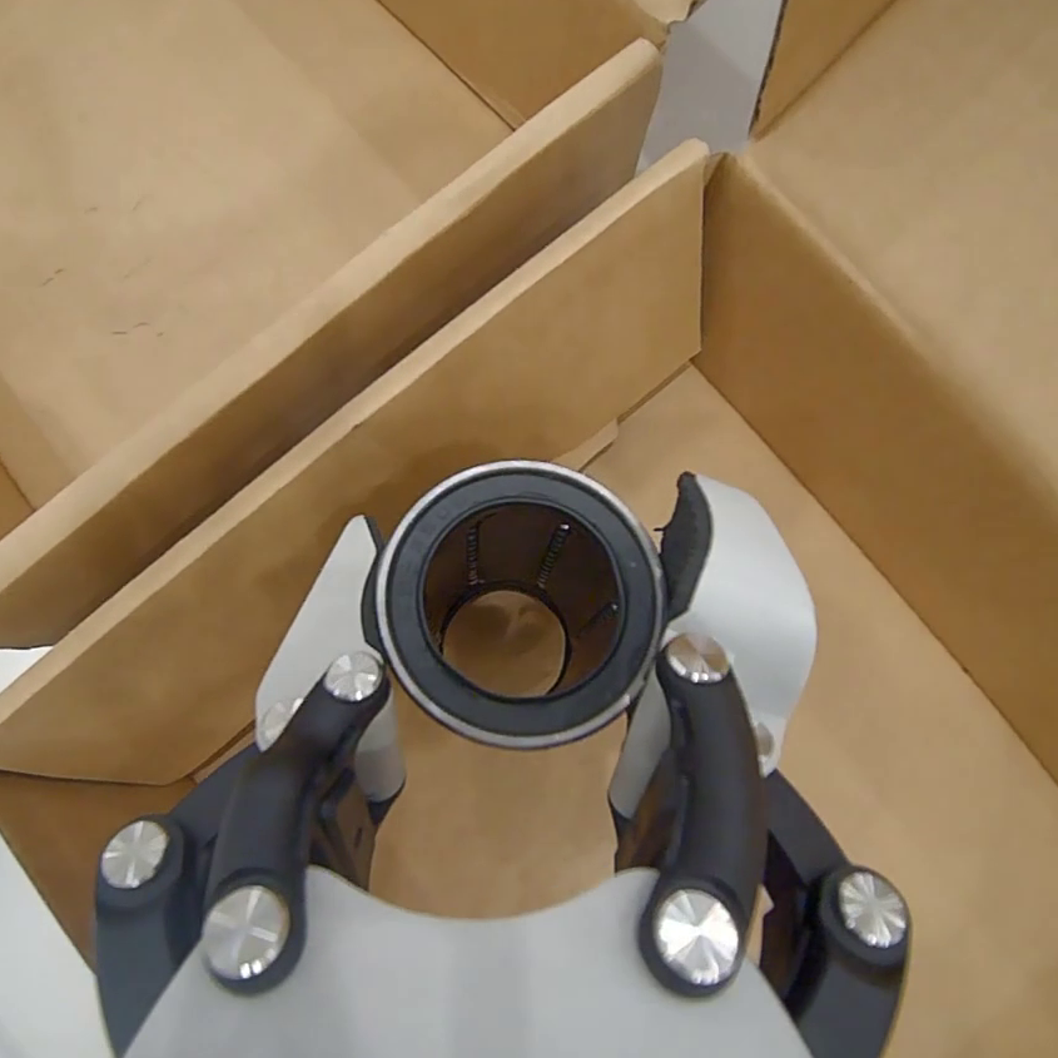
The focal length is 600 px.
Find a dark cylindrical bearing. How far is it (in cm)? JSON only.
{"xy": [537, 531], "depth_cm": 11.6}
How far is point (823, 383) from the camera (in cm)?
14.2
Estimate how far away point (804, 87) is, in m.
0.112
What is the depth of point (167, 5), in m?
0.207
